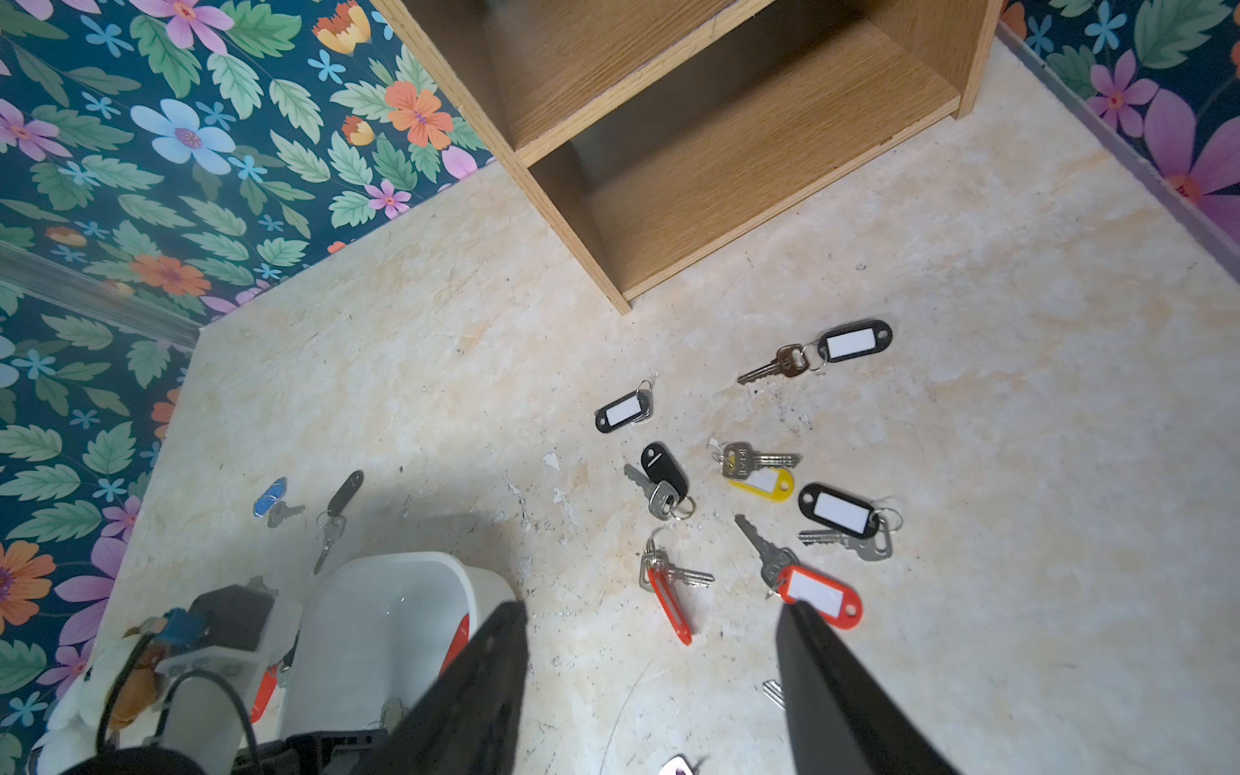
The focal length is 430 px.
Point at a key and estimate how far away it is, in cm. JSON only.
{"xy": [790, 364], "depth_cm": 32.3}
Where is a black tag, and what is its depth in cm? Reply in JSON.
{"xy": [837, 509], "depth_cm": 27.4}
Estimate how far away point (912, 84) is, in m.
0.358
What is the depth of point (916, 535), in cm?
25.7
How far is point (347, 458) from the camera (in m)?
0.474
